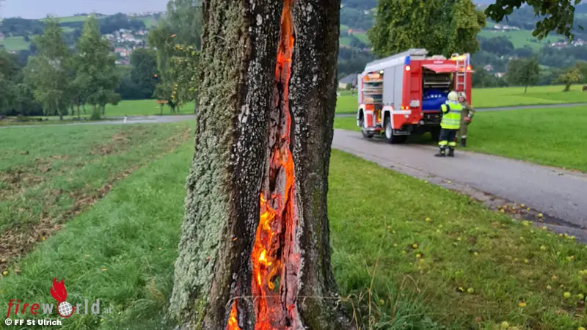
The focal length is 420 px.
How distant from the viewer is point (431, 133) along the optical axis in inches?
670

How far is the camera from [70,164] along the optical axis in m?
12.3

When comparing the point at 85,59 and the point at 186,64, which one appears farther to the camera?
the point at 85,59

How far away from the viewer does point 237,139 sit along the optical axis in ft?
7.66

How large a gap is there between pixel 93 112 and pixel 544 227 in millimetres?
55993

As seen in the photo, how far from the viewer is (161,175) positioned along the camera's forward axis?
8977 mm

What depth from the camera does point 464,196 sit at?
7.13 metres

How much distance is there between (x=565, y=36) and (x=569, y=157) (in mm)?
7827

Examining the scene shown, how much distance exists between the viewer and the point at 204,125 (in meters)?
2.52

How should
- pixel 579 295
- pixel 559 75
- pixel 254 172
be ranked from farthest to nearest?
pixel 559 75 → pixel 579 295 → pixel 254 172

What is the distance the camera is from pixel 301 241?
246 cm

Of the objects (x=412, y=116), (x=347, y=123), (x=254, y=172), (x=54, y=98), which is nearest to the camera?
(x=254, y=172)

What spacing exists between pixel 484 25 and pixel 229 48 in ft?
57.5

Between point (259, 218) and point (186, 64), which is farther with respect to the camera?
point (186, 64)

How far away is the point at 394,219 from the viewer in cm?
571

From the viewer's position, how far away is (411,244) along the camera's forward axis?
486cm

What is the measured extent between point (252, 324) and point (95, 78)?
61067mm

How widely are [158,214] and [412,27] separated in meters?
15.3

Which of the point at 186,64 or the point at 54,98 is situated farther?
the point at 54,98

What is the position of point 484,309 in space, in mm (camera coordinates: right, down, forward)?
(1505, 1136, 3334)

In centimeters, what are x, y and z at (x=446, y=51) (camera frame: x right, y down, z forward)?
(579, -429, 1603)

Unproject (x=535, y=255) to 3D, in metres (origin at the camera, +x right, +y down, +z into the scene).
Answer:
(2.58, 0.97, 4.51)

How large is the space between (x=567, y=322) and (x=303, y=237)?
7.28 ft
